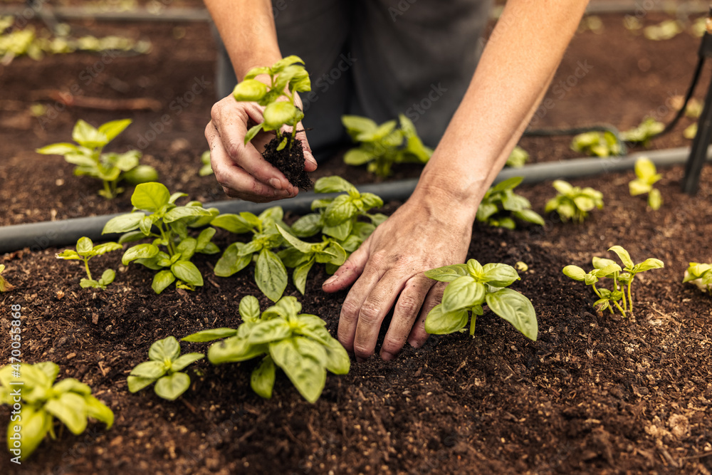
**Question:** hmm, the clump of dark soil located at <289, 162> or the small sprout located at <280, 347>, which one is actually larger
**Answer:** the small sprout

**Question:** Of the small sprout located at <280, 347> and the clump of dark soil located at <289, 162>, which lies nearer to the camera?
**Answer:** the small sprout

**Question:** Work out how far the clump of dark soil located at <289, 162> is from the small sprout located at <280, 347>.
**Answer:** 165 mm

